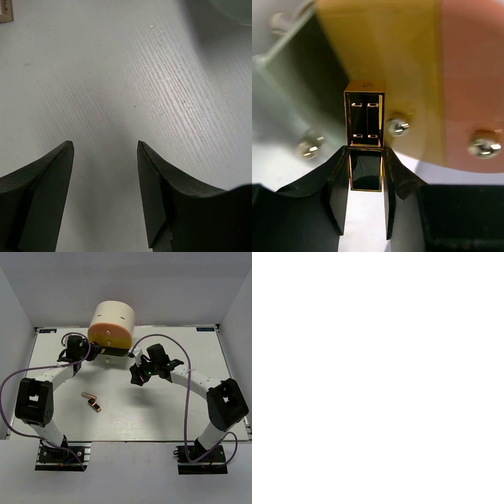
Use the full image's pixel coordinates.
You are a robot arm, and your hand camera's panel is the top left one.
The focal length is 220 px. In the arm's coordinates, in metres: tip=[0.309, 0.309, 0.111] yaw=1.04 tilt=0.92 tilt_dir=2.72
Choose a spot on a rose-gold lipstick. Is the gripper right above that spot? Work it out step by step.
Rose-gold lipstick: at (0, 3)
Where the gripper would land: (119, 139)
Error right in the picture ≈ -0.135 m
Error up in the picture ≈ 0.154 m
Picture right, in the arm's axes = (cos(yaw), sin(yaw)) = (cos(1.04), sin(1.04)) = (0.506, 0.862)
Picture up, in the arm's axes = (-sin(yaw), cos(yaw)) = (-0.862, 0.506)
Move = error right · picture right + error up · picture up = -0.135 · (0.506, 0.862) + 0.154 · (-0.862, 0.506) = (-0.201, -0.038) m
Target = tip + move = (0.309, 0.309) + (-0.201, -0.038) = (0.108, 0.271) m
Length of the move = √((-0.201)² + (-0.038)²) = 0.205 m
Lined up (within 0.02 m)? 0.205 ≥ 0.02, so no
